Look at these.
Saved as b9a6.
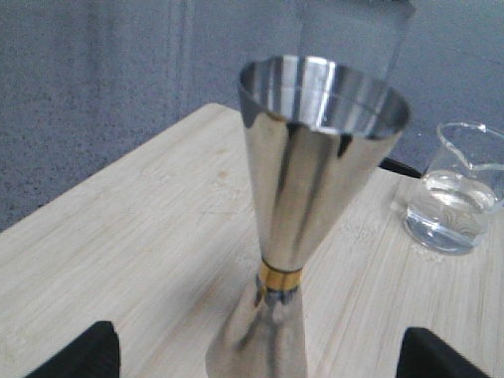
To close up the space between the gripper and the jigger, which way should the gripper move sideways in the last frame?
Right
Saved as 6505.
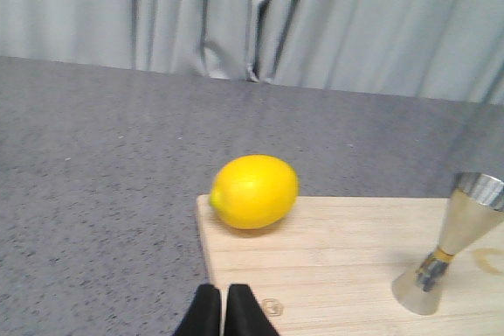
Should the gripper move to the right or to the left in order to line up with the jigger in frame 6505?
Right
